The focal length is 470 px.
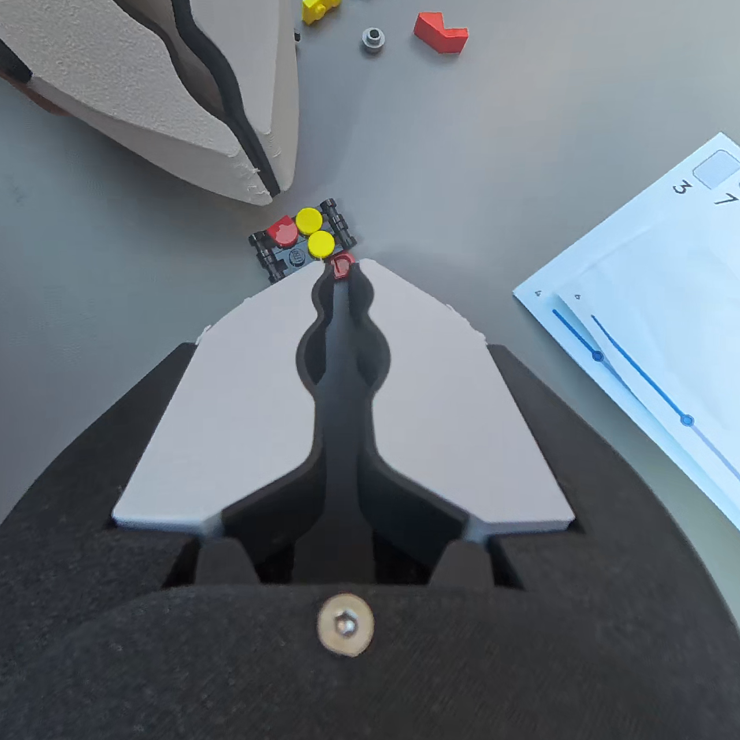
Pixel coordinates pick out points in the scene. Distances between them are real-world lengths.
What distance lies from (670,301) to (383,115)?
0.359ft

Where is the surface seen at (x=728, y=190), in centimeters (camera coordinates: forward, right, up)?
(15.9, 12.1, 6.3)

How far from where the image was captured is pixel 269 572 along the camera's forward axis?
13.9cm

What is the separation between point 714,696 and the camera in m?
0.056

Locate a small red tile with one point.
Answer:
(342,266)

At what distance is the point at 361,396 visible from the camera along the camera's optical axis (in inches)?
5.66

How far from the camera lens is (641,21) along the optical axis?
0.162 m

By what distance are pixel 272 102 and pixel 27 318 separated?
9.6 cm

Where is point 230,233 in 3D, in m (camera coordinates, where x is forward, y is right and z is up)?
(0.139, -0.045, 0.044)

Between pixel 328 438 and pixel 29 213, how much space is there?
0.113 m

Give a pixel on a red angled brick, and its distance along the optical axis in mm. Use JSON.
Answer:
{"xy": [441, 33], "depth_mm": 142}

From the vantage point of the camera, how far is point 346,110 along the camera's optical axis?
0.145 meters

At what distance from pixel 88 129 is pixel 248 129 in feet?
0.236

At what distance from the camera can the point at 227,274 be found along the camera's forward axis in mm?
138

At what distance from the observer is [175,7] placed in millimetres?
89

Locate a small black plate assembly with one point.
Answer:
(293, 257)

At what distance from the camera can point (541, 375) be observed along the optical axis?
15.3 cm
